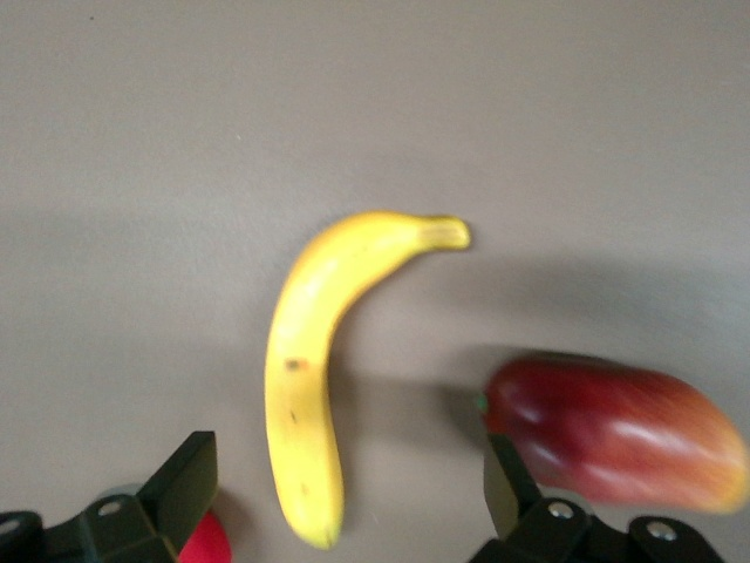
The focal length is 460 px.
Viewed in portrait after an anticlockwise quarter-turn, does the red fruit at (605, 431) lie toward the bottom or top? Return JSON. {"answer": "top"}
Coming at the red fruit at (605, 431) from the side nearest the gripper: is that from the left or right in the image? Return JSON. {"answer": "left"}
